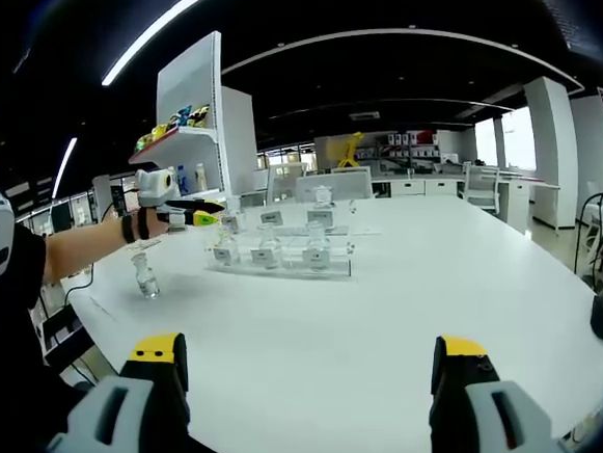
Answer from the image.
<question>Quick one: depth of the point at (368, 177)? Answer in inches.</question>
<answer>about 48.1 inches</answer>
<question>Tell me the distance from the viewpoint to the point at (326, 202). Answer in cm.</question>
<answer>about 43.3 centimetres</answer>
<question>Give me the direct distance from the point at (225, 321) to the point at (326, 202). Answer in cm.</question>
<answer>about 28.8 centimetres</answer>
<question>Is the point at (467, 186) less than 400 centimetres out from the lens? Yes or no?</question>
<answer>yes</answer>
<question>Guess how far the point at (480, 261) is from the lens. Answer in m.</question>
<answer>about 0.332 metres</answer>
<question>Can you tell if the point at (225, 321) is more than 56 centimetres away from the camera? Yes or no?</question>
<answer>no</answer>
